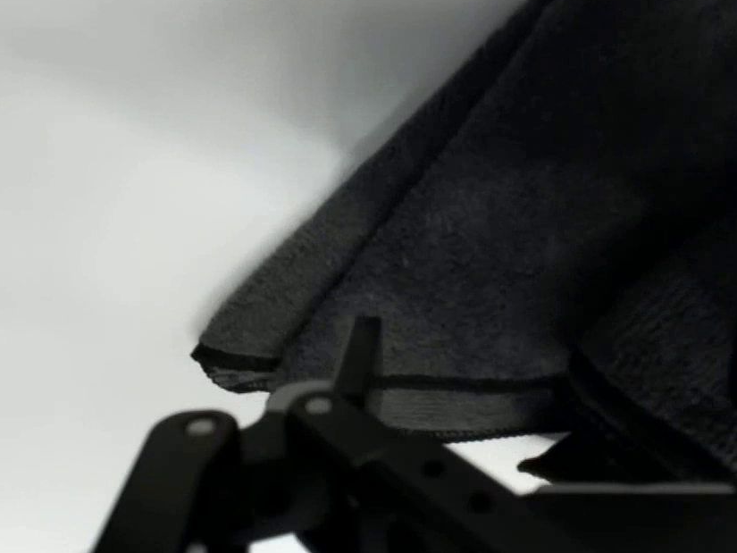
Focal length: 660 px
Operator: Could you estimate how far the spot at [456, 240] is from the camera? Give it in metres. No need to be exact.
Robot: About 0.20 m from the camera.
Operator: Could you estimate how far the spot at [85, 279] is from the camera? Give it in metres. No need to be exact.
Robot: About 0.25 m from the camera.
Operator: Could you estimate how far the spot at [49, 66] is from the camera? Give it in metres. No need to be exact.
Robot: About 0.22 m from the camera.
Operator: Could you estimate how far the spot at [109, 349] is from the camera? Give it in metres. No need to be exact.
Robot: About 0.26 m from the camera.
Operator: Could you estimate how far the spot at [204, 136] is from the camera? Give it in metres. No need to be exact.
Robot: About 0.21 m from the camera.
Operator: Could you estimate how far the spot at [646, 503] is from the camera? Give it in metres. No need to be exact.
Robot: About 0.09 m from the camera.
